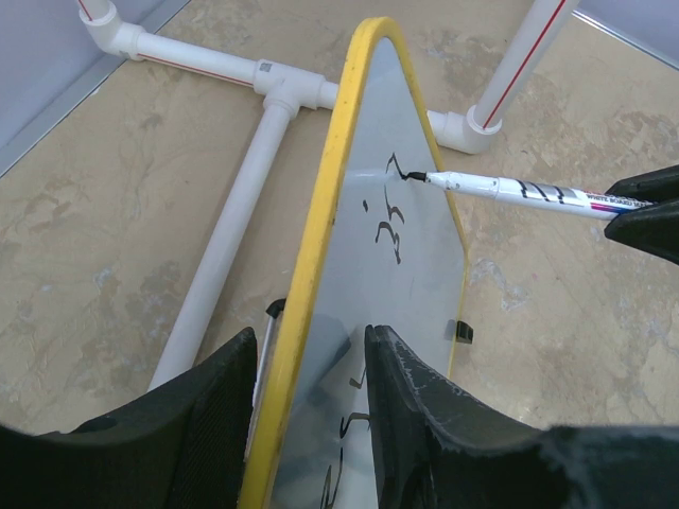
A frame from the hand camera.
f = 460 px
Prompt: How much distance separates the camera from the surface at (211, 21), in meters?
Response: 0.496m

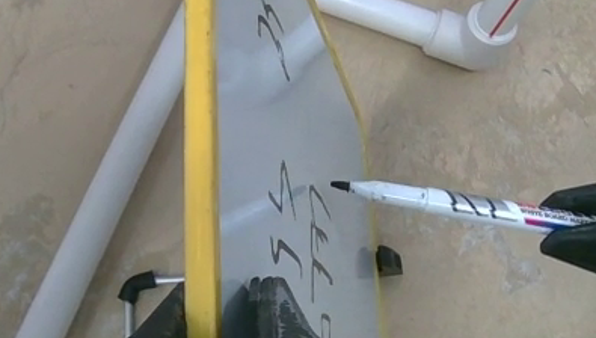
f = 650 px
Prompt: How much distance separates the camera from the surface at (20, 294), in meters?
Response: 0.382m

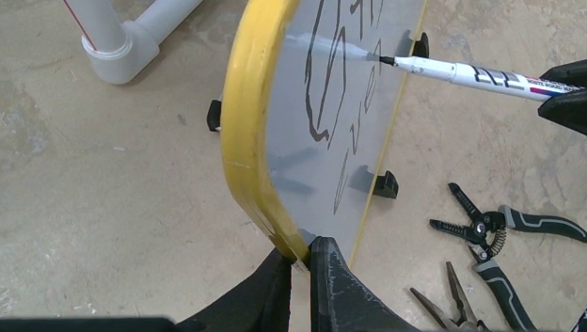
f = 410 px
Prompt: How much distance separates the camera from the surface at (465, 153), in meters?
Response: 0.384m

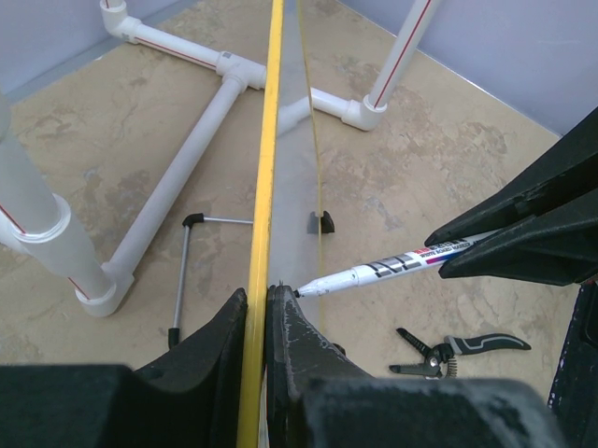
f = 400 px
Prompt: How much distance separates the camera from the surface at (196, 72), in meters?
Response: 0.566m

